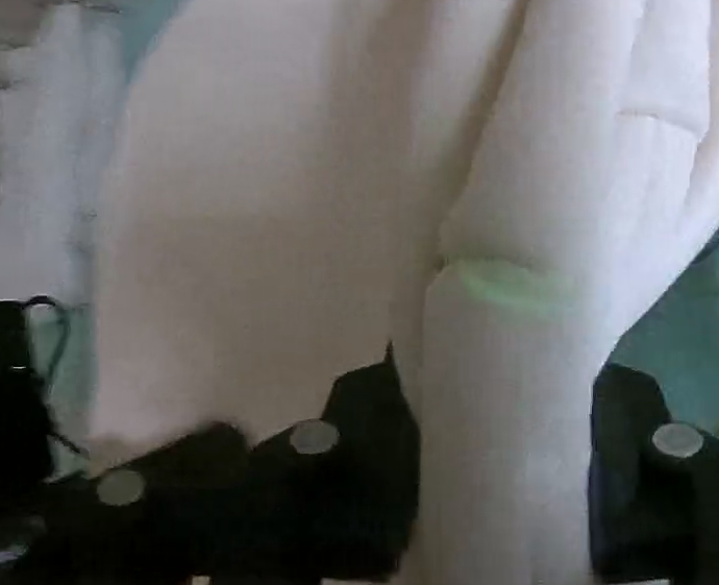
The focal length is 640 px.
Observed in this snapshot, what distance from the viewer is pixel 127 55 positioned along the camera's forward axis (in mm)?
583

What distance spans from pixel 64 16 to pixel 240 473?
0.675 m

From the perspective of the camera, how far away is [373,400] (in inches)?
4.15

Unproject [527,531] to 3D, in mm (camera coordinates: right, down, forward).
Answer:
(22, 35, 87)

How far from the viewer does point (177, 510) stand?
8.1 cm

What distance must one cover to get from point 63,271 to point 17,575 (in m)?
0.601

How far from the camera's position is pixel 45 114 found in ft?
2.029

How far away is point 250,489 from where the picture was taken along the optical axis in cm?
8.4

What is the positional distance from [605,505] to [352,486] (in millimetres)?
35

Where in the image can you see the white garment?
(394, 94)

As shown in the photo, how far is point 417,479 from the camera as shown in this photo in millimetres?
93

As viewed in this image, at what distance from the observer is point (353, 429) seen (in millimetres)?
98

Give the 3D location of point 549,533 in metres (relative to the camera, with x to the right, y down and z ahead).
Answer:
(0.025, 0.036, 0.086)

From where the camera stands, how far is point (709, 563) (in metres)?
0.062

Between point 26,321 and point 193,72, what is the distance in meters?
0.161
